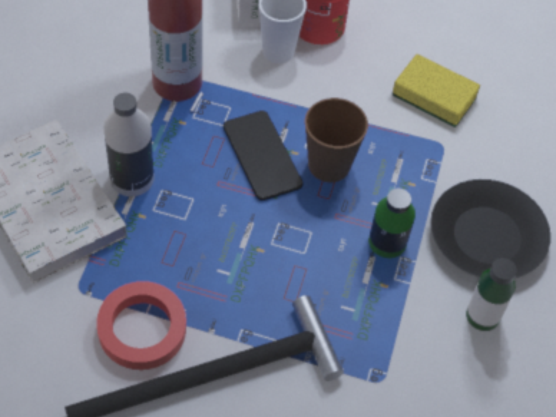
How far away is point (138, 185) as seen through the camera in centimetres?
150.2

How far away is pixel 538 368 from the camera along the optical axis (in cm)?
141.7

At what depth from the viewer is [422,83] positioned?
1620mm

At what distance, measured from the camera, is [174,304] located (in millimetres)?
1407

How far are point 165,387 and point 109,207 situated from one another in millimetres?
272

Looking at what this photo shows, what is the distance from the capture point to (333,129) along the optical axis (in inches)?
61.09

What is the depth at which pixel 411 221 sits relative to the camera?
1434 millimetres

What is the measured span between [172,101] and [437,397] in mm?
578

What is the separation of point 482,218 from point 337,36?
370 mm

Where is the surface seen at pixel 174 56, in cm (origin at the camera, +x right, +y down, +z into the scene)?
(-14.6, -21.4, 153.1)

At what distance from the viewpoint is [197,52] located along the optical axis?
154.8cm

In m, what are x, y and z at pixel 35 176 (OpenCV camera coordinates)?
(-0.336, -0.043, 1.493)

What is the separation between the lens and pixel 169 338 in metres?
1.380

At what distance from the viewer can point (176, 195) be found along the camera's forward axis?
5.008 feet

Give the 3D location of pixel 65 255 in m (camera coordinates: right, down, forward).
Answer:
(-0.281, 0.063, 1.435)

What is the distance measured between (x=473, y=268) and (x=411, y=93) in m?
0.293
